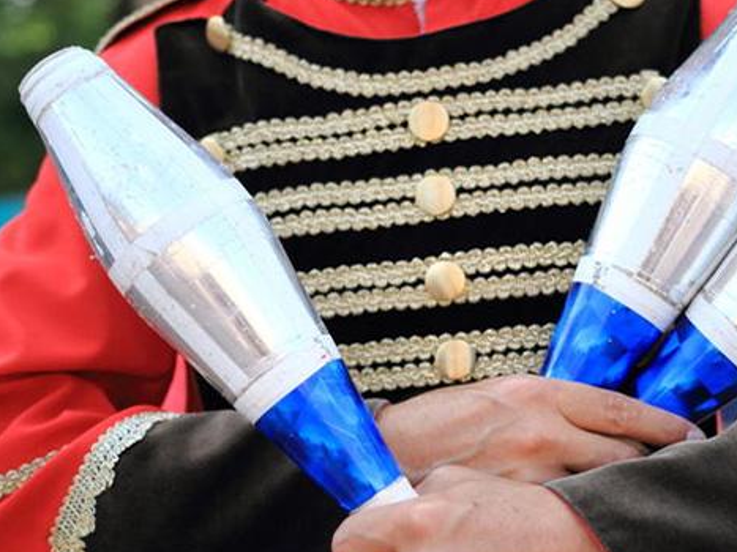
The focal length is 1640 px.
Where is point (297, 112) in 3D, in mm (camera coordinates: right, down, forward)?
(-82, -190, 1918)

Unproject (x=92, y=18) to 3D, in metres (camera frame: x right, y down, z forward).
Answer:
(-1.53, -1.43, 9.20)

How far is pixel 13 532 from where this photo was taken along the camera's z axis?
1754 mm

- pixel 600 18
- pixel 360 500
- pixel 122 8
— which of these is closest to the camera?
pixel 360 500

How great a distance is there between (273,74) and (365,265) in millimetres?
264

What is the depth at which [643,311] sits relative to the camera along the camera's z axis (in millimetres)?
1611

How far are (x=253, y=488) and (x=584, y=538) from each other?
1.15 feet

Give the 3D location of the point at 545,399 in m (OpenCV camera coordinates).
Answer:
(0.17, 0.12, 1.59)

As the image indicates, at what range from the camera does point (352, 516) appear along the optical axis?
153cm

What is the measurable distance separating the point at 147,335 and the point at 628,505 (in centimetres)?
62

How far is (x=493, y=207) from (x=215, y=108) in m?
0.36

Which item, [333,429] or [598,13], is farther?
[598,13]

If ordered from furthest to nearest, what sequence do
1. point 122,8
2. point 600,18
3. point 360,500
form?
point 122,8 → point 600,18 → point 360,500

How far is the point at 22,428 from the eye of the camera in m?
1.77

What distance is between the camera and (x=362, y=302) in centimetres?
185

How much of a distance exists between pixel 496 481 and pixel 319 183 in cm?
50

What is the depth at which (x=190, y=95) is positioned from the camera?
1.96 meters

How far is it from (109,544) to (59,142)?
417 mm

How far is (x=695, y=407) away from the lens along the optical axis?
5.43 ft

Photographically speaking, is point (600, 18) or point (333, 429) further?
point (600, 18)

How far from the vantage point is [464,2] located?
1.96 m

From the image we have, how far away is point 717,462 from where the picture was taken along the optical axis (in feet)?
5.11

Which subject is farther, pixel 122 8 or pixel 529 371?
pixel 122 8
